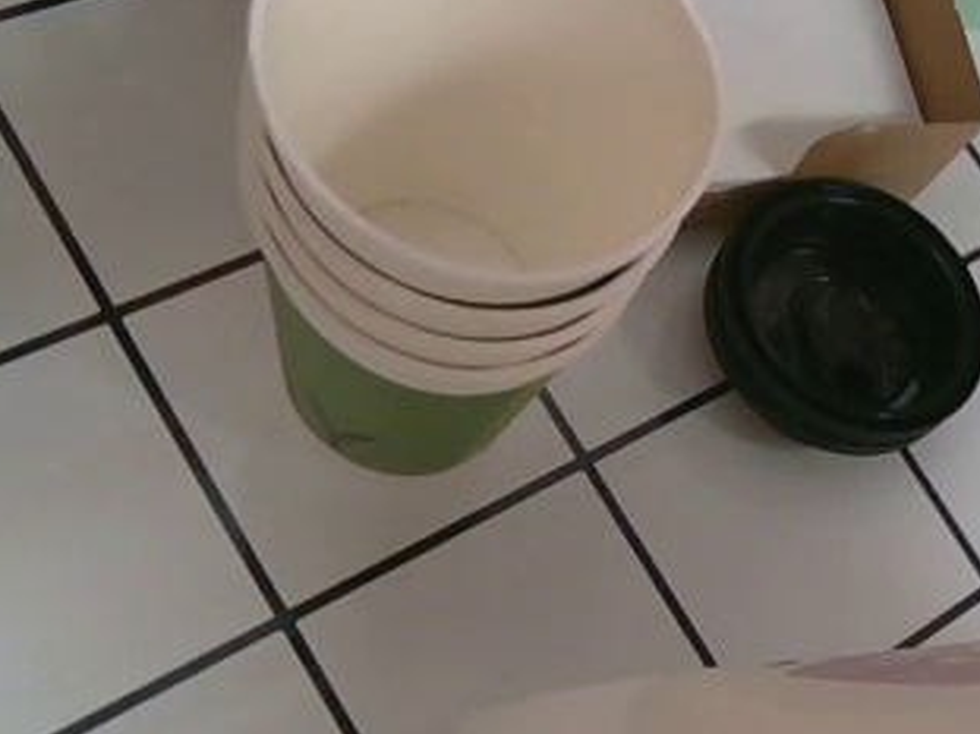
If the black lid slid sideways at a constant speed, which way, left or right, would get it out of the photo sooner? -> Right
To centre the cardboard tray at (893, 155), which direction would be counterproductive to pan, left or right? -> Left
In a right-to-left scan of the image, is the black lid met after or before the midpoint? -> Before
